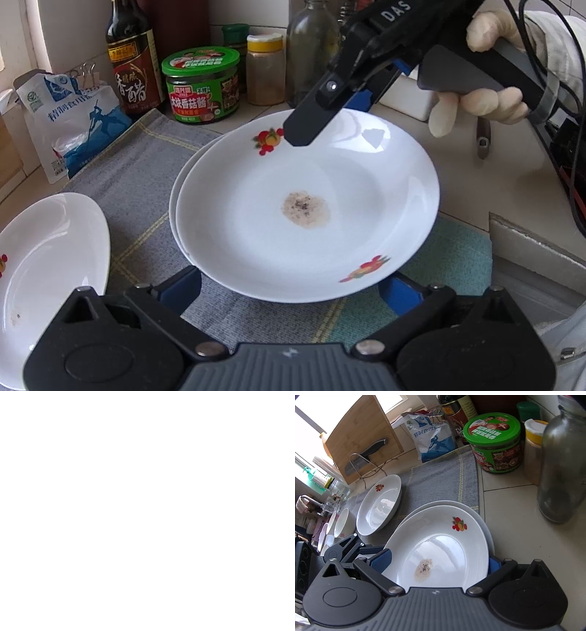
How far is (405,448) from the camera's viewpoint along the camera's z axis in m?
0.433

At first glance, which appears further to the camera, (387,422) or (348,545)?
(387,422)

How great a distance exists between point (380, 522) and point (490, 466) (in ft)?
0.896

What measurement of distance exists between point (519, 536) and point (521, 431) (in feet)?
0.525

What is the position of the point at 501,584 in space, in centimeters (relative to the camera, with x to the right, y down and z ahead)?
(3.2, 3.3, 5.4)

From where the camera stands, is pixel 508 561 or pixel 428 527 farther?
pixel 428 527

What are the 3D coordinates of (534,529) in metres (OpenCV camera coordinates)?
(0.125, 0.016, 0.137)

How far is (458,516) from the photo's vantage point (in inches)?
5.94

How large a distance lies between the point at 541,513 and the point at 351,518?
47.4 centimetres

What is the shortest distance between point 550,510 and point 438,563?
0.494ft

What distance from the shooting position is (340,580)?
0.051m

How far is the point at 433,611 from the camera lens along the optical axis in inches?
1.66

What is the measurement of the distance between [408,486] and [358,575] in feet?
0.910

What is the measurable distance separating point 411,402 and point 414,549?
488 mm

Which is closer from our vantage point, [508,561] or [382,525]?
[508,561]

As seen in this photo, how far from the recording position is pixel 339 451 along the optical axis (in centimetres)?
39.9

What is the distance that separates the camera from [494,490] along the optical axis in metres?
0.197

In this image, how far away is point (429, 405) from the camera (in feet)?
0.926

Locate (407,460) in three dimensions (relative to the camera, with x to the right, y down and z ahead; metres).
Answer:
(-0.092, -0.186, 0.410)

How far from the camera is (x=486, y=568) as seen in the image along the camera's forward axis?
0.096 meters

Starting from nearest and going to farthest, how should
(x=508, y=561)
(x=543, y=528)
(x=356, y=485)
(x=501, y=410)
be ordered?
(x=508, y=561) < (x=543, y=528) < (x=501, y=410) < (x=356, y=485)

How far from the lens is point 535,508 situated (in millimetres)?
148

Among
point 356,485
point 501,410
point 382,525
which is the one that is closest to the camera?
point 501,410
